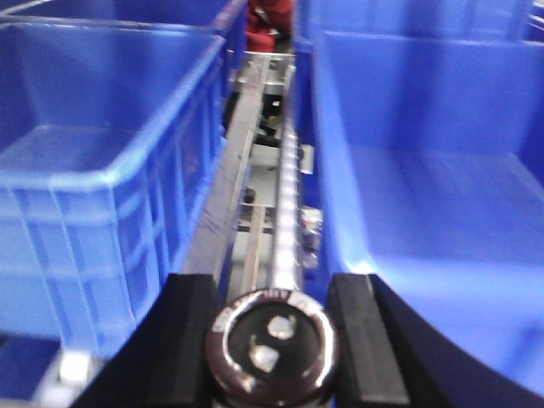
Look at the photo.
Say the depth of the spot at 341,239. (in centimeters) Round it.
Roughly 19 centimeters

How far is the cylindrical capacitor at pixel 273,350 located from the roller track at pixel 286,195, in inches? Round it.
Roughly 20 inches

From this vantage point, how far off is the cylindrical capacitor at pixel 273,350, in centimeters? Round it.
Roughly 8 centimeters

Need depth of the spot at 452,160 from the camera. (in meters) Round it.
Roughly 0.63 meters

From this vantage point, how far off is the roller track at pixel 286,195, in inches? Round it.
Roughly 23 inches

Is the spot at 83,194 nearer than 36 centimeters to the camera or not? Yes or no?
Yes

